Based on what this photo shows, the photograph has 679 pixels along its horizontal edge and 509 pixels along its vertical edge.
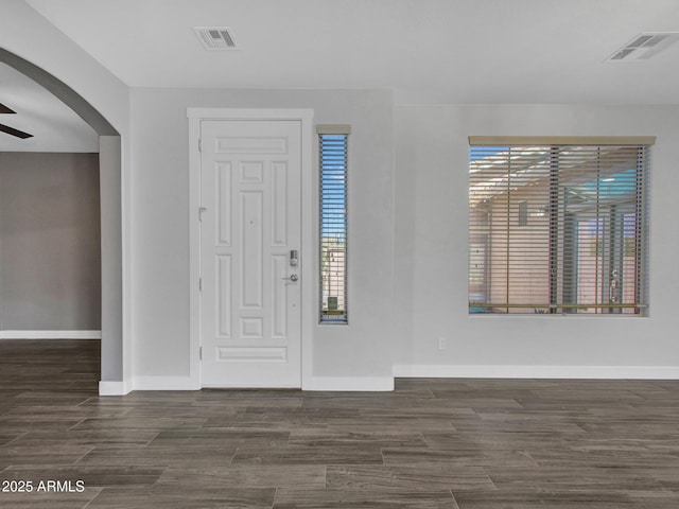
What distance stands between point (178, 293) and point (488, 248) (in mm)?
2944

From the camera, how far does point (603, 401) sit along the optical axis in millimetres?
3340

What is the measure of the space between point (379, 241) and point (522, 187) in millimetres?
1602

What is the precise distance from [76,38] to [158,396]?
2738 millimetres

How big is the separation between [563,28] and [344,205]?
6.56 feet

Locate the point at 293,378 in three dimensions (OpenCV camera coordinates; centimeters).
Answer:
(-41, 109, 359)

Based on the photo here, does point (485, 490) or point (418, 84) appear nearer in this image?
point (485, 490)

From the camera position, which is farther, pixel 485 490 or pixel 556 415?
pixel 556 415

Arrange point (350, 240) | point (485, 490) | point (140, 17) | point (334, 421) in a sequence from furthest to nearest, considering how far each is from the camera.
point (350, 240), point (334, 421), point (140, 17), point (485, 490)

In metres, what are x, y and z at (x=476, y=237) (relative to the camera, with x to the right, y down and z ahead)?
(1.36, -0.17, 4.02)

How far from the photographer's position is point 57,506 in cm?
196

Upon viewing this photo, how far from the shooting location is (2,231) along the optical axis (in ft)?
18.3

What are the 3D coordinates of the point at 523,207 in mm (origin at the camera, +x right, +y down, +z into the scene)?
(1804, -463, 3984)

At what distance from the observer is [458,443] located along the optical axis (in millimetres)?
2580

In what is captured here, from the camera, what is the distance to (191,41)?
9.02 ft

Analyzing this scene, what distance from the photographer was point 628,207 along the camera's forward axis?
3.97 meters

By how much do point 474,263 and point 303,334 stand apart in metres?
1.82

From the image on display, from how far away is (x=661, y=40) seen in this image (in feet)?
8.88

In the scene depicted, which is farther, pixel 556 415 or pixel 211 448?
pixel 556 415

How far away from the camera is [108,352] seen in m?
3.49

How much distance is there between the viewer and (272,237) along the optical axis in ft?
11.8

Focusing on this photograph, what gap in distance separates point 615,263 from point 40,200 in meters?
7.06

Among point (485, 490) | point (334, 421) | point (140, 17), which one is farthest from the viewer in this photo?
point (334, 421)
